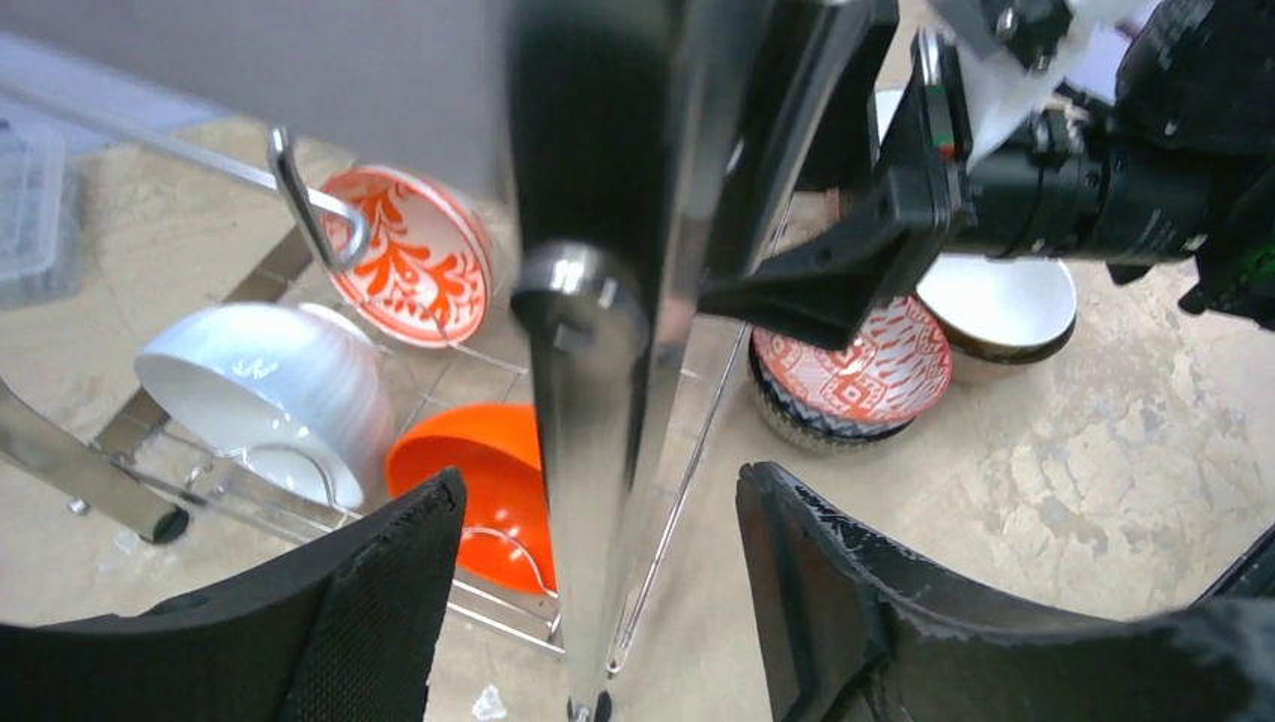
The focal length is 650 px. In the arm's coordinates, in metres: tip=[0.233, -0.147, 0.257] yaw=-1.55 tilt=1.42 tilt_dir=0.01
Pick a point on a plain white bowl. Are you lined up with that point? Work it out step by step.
Plain white bowl: pixel (259, 372)
Going straight down, the gripper lands at: (589, 661)
Gap right in the picture ≈ -0.143 m
Gap up in the picture ≈ 0.084 m
Picture right, in the arm's axes = (cos(yaw), sin(yaw)) = (cos(-1.55), sin(-1.55)) = (0.021, -1.000)
Picture up, in the arm's axes = (-sin(yaw), cos(yaw)) = (1.000, 0.021)
Move = gap right × picture right + gap up × picture up = -0.143 × (0.021, -1.000) + 0.084 × (1.000, 0.021) = (0.081, 0.145) m
New position = tip + move = (0.233, -0.147) + (0.081, 0.145) = (0.314, -0.002) m
Distance to move = √(0.081² + 0.145²) = 0.166 m
Lined up (within 0.02 m)? 0.166 ≥ 0.02, so no
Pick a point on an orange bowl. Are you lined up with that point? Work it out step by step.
Orange bowl: pixel (516, 549)
Going straight down, the gripper lands at: (589, 661)
Gap right in the picture ≈ -0.041 m
Gap up in the picture ≈ 0.046 m
Picture right, in the arm's axes = (cos(yaw), sin(yaw)) = (cos(-1.55), sin(-1.55)) = (0.021, -1.000)
Picture up, in the arm's axes = (-sin(yaw), cos(yaw)) = (1.000, 0.021)
Move = gap right × picture right + gap up × picture up = -0.041 × (0.021, -1.000) + 0.046 × (1.000, 0.021) = (0.045, 0.042) m
New position = tip + move = (0.233, -0.147) + (0.045, 0.042) = (0.278, -0.105) m
Distance to move = √(0.045² + 0.042²) = 0.062 m
Lined up (within 0.02 m)? 0.062 ≥ 0.02, so no
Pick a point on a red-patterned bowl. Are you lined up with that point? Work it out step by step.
Red-patterned bowl: pixel (878, 382)
Going straight down, the gripper lands at: (589, 661)
Gap right in the picture ≈ 0.178 m
Gap up in the picture ≈ 0.162 m
Picture right, in the arm's axes = (cos(yaw), sin(yaw)) = (cos(-1.55), sin(-1.55)) = (0.021, -1.000)
Picture up, in the arm's axes = (-sin(yaw), cos(yaw)) = (1.000, 0.021)
Move = gap right × picture right + gap up × picture up = 0.178 × (0.021, -1.000) + 0.162 × (1.000, 0.021) = (0.166, -0.175) m
New position = tip + move = (0.233, -0.147) + (0.166, -0.175) = (0.399, -0.322) m
Distance to move = √(0.166² + (-0.175)²) = 0.241 m
Lined up (within 0.02 m)? 0.241 ≥ 0.02, so no
